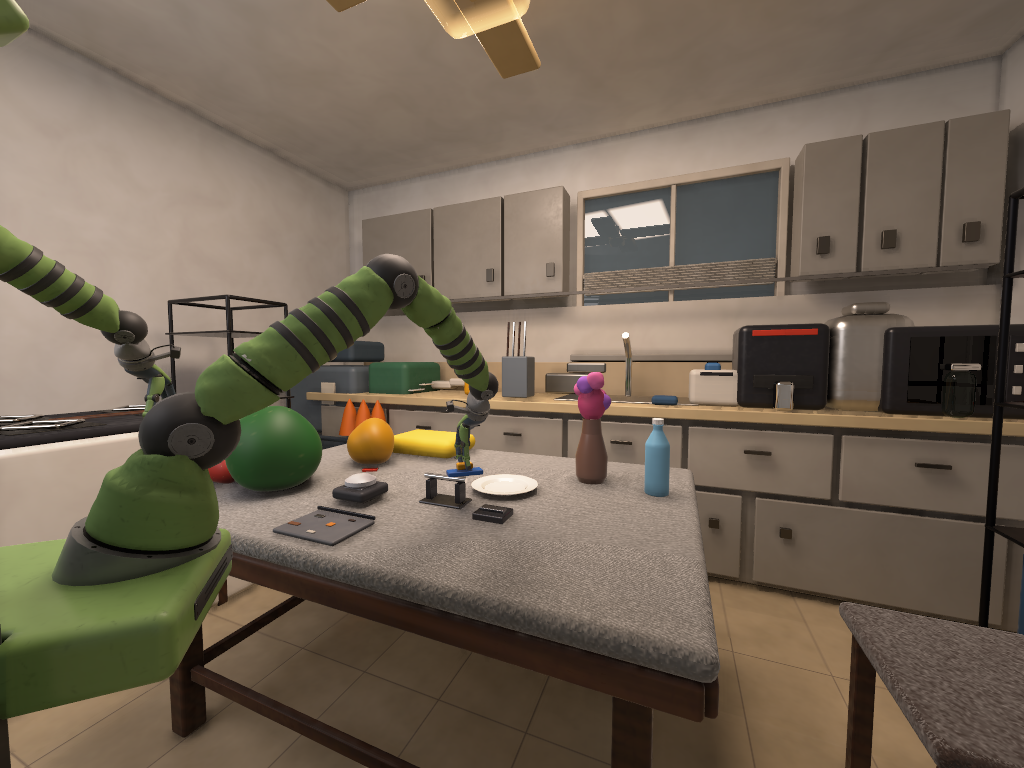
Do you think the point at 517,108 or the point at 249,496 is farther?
the point at 517,108

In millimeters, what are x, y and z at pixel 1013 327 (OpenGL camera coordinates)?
(2122, 239, -1690)

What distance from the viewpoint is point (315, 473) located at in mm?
1499

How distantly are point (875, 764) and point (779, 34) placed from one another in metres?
3.158

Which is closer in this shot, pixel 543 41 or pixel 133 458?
pixel 133 458

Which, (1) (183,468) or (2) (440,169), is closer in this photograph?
(1) (183,468)

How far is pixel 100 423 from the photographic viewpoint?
1.633 metres

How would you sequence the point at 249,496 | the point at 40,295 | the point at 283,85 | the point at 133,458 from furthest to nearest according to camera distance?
the point at 283,85 > the point at 249,496 > the point at 40,295 > the point at 133,458

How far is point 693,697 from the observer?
1.913 ft

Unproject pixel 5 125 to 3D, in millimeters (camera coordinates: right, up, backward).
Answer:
(-2565, 1309, -2023)

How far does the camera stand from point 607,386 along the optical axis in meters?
2.900

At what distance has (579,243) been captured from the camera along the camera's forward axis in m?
3.130

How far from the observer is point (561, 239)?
2.960 meters

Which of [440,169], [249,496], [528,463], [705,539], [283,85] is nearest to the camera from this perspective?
[249,496]

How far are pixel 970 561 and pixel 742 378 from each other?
1.182 m

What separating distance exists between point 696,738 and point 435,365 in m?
2.711

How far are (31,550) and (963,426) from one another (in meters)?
2.871

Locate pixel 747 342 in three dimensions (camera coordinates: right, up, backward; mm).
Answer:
(1232, 217, -2089)

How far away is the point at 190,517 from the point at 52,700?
0.676ft

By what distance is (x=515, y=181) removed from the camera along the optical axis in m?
3.418

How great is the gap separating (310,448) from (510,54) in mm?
2003

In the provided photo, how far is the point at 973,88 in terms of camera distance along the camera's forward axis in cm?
232.2

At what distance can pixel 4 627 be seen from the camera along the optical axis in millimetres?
427
